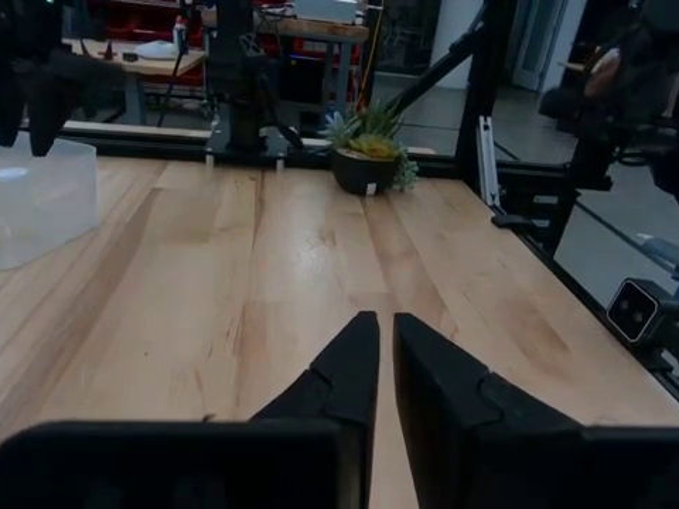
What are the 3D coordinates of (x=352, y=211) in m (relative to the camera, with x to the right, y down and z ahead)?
(0.019, -0.059, 0.627)

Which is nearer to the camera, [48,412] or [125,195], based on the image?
[48,412]

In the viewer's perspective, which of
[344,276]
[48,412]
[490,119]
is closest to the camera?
[48,412]

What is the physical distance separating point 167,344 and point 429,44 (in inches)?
189.62

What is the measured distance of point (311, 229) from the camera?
56.2 centimetres

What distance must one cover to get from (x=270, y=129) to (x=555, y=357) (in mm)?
618

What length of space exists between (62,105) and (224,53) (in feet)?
0.922

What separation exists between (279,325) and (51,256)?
24.0 cm

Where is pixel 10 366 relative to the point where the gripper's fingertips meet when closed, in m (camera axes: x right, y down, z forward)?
(-0.239, 0.057, 0.208)

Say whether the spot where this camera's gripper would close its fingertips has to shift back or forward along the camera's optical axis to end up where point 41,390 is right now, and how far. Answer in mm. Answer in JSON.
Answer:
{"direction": "forward", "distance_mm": 193}

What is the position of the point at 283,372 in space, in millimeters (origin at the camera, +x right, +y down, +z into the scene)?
(-41, 88, 341)

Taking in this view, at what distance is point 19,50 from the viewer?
40.2cm

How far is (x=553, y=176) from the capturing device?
0.833 m

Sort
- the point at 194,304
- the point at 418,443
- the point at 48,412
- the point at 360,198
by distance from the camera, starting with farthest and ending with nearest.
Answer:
the point at 360,198 → the point at 194,304 → the point at 48,412 → the point at 418,443

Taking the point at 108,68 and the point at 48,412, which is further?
the point at 108,68

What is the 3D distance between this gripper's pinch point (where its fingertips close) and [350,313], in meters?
0.309

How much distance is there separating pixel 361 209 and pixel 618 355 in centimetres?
35.6

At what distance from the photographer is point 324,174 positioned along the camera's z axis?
2.451 ft

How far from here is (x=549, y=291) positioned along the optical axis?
1.605 ft

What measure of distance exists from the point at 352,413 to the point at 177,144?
0.767 meters

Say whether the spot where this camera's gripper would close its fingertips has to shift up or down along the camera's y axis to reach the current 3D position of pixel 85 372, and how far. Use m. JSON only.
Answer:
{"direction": "down", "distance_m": 0.062}

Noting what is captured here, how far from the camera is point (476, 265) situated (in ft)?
1.723

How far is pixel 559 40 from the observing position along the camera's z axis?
477.5 centimetres

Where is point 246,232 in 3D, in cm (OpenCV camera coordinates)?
(-10.7, -2.5, 53.6)

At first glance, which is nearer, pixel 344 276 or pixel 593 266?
pixel 344 276

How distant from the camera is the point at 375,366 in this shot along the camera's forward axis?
3.03 inches

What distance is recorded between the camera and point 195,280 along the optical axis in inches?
17.19
